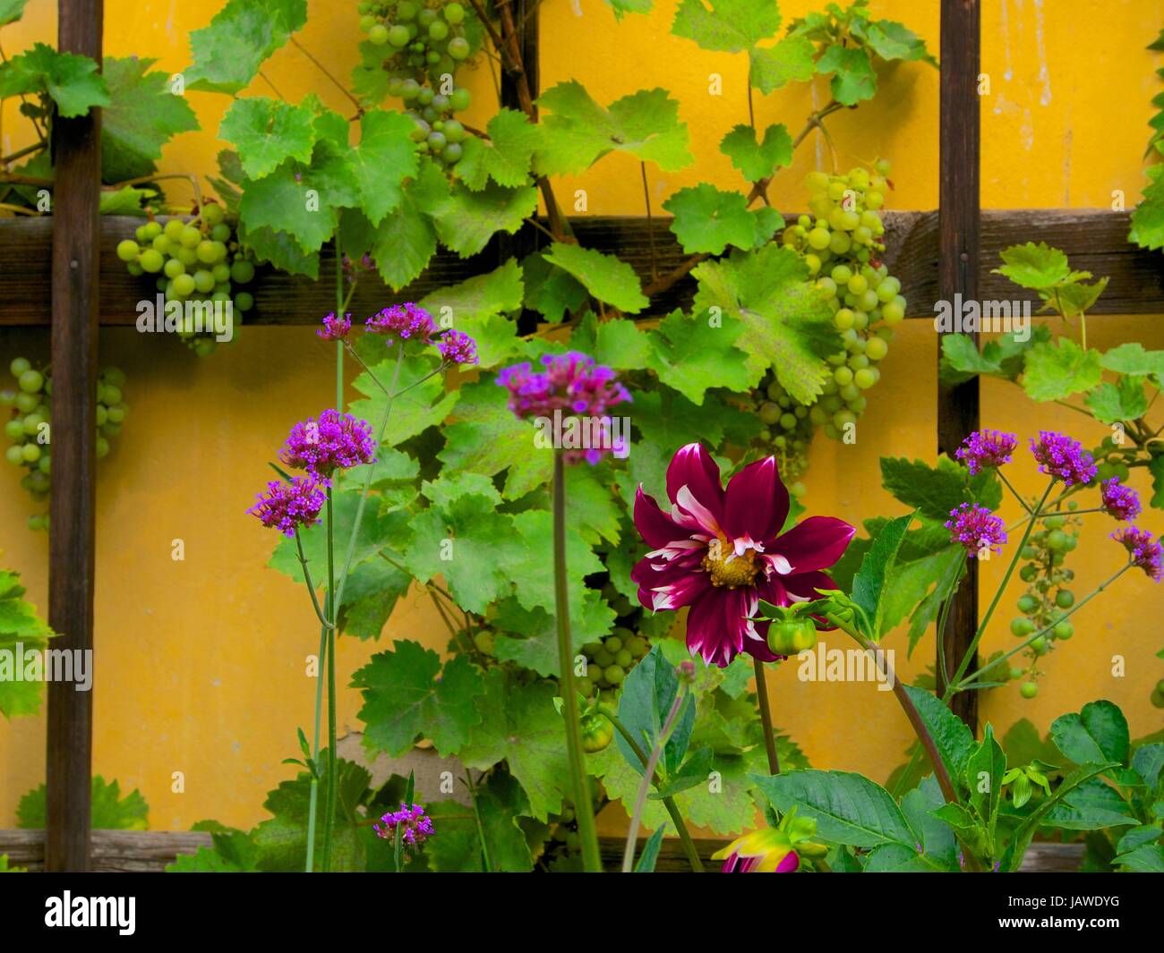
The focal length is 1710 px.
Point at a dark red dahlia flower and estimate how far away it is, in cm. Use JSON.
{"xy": [729, 553], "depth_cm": 76.5}
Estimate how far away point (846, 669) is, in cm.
168.6
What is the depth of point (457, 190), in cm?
155.9
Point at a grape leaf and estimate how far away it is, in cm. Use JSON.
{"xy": [773, 314], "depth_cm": 154.1}
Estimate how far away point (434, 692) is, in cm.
133.8
